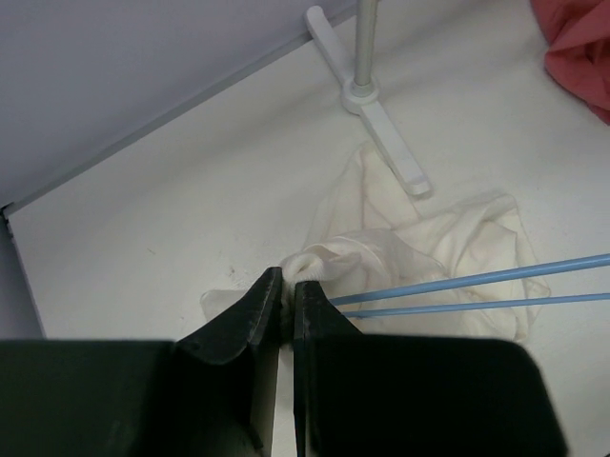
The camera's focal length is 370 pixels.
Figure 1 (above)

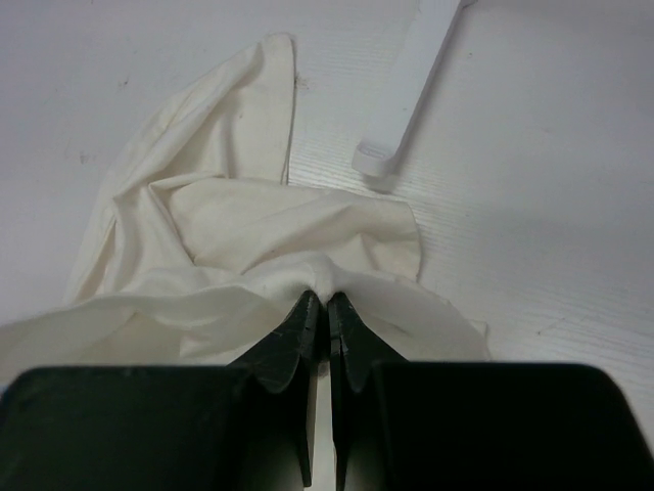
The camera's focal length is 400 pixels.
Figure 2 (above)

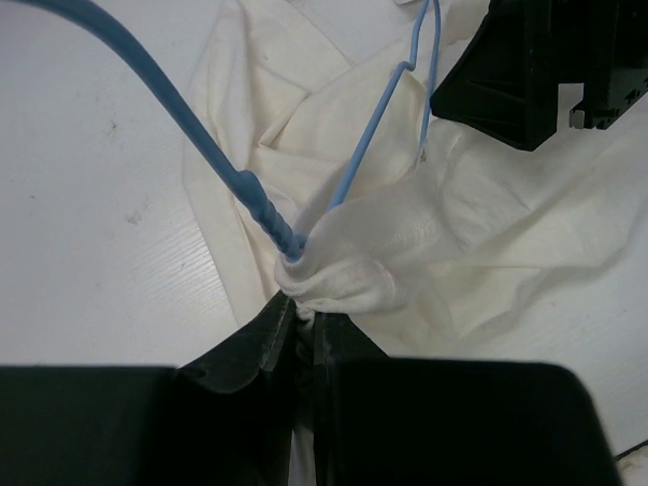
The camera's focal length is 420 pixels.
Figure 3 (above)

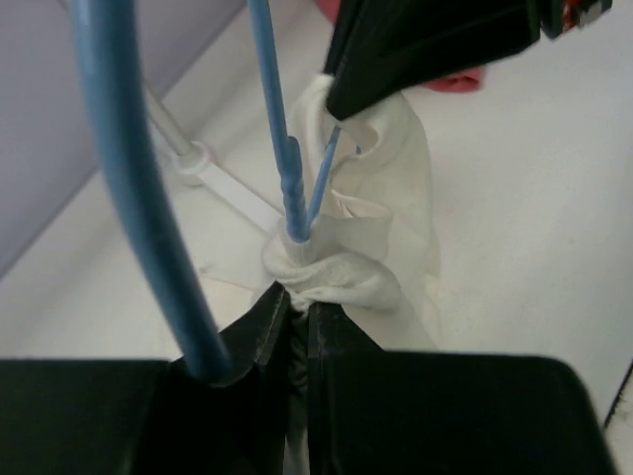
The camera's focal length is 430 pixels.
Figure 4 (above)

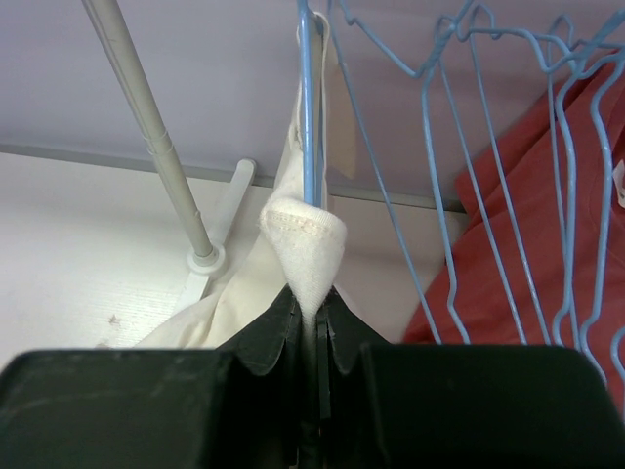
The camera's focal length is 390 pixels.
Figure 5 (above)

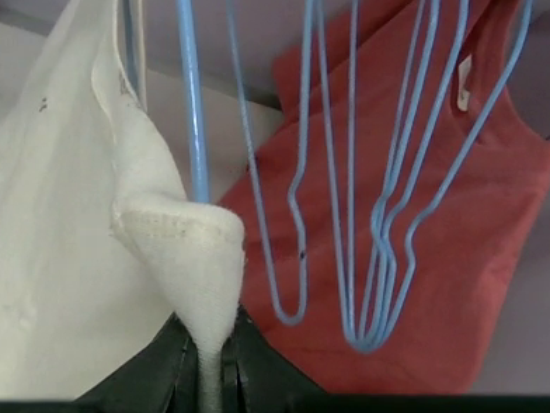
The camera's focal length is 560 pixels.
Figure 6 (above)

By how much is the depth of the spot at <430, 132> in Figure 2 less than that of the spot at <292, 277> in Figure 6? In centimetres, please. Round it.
11 centimetres
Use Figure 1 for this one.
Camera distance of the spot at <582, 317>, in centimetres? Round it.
46 centimetres
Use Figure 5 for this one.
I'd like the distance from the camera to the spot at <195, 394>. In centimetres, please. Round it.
4 centimetres
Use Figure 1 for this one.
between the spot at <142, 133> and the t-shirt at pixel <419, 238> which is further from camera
the spot at <142, 133>
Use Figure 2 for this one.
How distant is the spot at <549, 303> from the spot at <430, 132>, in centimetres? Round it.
15 centimetres
